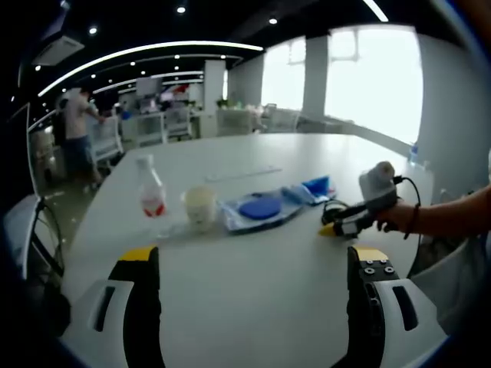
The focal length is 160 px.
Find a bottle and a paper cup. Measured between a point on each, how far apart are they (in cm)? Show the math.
Bottle: at (150, 188), depth ≈ 24.7 cm
Paper cup: at (200, 198), depth ≈ 32.8 cm
Offset across the image ≈ 7.5 cm
Depth offset = 32.8 − 24.7 = 8.1 cm
Straight-line distance = √(offset across the image² + depth offset²) = √(7.5² + 8.1²) = 11.0 cm
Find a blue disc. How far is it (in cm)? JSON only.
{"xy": [261, 208], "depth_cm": 39.2}
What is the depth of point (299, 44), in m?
2.52
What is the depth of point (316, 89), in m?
2.53
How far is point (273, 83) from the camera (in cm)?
365.0
